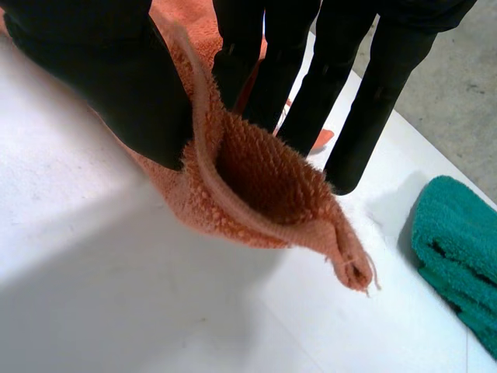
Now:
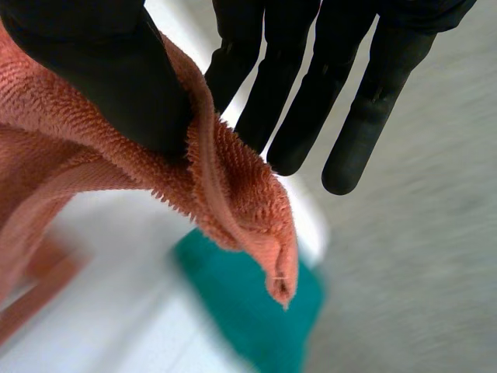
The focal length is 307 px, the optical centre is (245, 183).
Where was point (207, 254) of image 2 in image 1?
[462, 231]
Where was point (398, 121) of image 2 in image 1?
out of view
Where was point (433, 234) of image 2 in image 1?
out of view
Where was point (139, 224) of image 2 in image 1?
[365, 205]
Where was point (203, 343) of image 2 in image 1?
[482, 349]
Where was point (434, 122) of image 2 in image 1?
out of view
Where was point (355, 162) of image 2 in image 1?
on the gripper
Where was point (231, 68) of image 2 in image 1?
moved
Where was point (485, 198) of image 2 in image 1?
out of view
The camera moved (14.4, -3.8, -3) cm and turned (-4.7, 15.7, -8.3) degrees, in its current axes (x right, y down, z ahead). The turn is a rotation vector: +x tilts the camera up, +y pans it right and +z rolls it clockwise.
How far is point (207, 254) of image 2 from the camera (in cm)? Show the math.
Match in image 1: (462, 231)
Lens distortion: small
Corrected for the turn = (462, 231) rotated by (4.7, -15.7, 8.3) degrees = (347, 222)
Shift in x = 347 - 207 = 140 px
Pixels from centre = 347 - 245 = 102 px
Depth = (focal length * move right - pixels from centre * move ahead) / shift = (307 * 14.4 - 102 * (-3)) / 140 = (4420.8 - (-306)) / 140 = 4726.8 / 140 = 33.8 cm
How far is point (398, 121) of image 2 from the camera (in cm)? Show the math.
Match in image 1: out of view, so can't triangulate
Estimated depth ~ 54.4 cm
